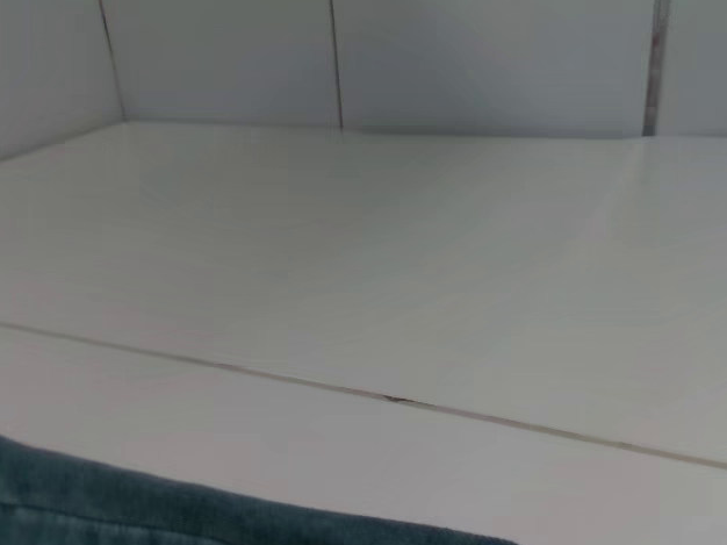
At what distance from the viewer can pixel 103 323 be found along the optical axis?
49.9 centimetres

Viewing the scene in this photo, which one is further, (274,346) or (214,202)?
(214,202)

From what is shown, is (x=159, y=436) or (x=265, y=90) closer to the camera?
(x=159, y=436)

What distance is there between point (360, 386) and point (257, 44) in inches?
25.30

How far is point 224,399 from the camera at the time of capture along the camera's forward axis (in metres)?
0.40

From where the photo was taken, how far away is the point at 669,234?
55.0 centimetres

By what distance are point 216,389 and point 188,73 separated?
67.6 centimetres

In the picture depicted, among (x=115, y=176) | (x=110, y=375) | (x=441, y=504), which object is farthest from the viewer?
(x=115, y=176)

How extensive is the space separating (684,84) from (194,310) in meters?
0.57

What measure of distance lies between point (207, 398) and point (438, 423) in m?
0.13

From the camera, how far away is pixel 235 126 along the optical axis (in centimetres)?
101.5

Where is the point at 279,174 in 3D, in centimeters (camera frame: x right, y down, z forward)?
(-9.8, -11.3, 81.8)

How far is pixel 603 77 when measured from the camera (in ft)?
2.54

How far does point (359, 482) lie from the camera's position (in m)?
0.32

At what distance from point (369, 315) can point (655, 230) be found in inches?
9.95

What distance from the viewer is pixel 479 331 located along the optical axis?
435mm

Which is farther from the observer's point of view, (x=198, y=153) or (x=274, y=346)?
(x=198, y=153)

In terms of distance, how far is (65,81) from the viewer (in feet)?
3.13

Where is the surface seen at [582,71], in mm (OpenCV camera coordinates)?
(240, -220, 776)

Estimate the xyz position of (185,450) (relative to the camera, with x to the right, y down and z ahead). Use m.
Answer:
(-0.089, 0.089, 0.354)

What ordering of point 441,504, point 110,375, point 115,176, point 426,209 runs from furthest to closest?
point 115,176 → point 426,209 → point 110,375 → point 441,504

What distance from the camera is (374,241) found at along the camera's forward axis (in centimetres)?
59.4

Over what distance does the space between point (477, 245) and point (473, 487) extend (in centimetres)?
28.5
